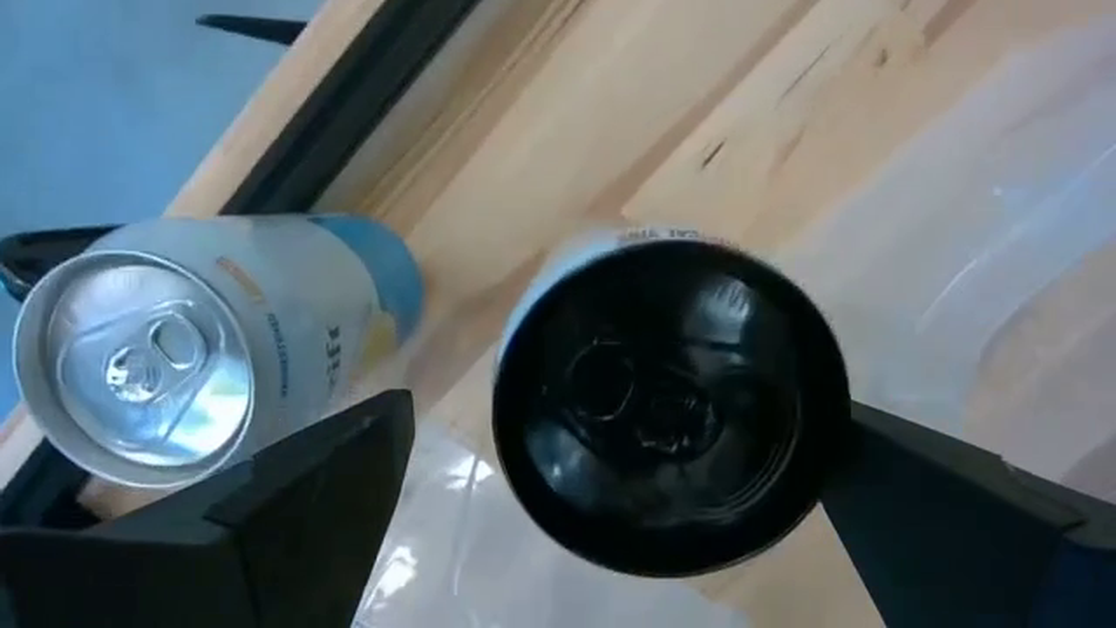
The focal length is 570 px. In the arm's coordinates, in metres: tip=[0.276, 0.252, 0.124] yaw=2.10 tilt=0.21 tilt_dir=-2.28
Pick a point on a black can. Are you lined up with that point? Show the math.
Black can: pixel (668, 405)
Where the gripper would land: (614, 417)
Offset right in the image ≈ 0.009 m
Offset up in the image ≈ 0.007 m
Image right, in the arm's axes = (cos(yaw), sin(yaw)) = (cos(2.10), sin(2.10)) = (-0.505, 0.863)
Image up, in the arm's axes = (-sin(yaw), cos(yaw)) = (-0.863, -0.505)
Move = offset right × image right + offset up × image up = 0.009 × (-0.505, 0.863) + 0.007 × (-0.863, -0.505) = (-0.011, 0.004) m
Target = tip + move = (0.276, 0.252) + (-0.011, 0.004) = (0.265, 0.256) m
Distance to move = √((-0.011)² + 0.004²) = 0.012 m
Lined up (within 0.02 m)? 0.012 < 0.02, so yes
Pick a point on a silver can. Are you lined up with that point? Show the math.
Silver can: pixel (157, 356)
Where the gripper would land: (614, 417)
Offset right in the image ≈ -0.098 m
Offset up in the image ≈ 0.011 m
Image right, in the arm's axes = (cos(yaw), sin(yaw)) = (cos(2.10), sin(2.10)) = (-0.505, 0.863)
Image up, in the arm's axes = (-sin(yaw), cos(yaw)) = (-0.863, -0.505)
Move = offset right × image right + offset up × image up = -0.098 × (-0.505, 0.863) + 0.011 × (-0.863, -0.505) = (0.040, -0.090) m
Target = tip + move = (0.276, 0.252) + (0.040, -0.090) = (0.316, 0.162) m
Distance to move = √(0.040² + (-0.090)²) = 0.098 m
Lined up (within 0.02 m)? 0.098 ≥ 0.02, so no
